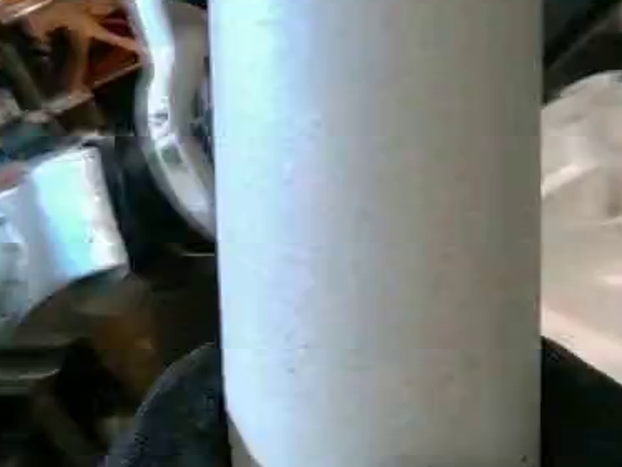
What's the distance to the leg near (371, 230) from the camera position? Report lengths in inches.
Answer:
2.7in
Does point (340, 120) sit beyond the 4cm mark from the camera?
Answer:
Yes
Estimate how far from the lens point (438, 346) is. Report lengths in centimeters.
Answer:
7.0cm
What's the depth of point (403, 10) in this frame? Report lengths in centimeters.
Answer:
7.0cm
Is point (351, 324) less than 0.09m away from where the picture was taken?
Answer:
Yes
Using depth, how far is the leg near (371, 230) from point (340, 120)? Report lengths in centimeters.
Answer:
1.2cm
